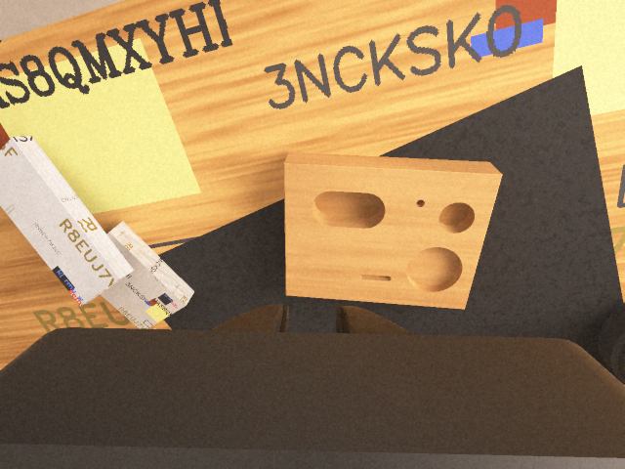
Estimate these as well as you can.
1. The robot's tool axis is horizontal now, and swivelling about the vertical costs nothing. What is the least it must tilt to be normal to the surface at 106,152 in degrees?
90°
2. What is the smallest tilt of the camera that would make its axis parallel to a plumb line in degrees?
29°
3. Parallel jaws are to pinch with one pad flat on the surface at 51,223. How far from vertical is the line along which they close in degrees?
13°
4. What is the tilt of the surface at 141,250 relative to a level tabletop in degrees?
90°
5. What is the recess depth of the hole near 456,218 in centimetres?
1 centimetre
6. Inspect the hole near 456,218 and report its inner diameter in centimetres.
2 centimetres
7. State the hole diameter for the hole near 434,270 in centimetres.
4 centimetres
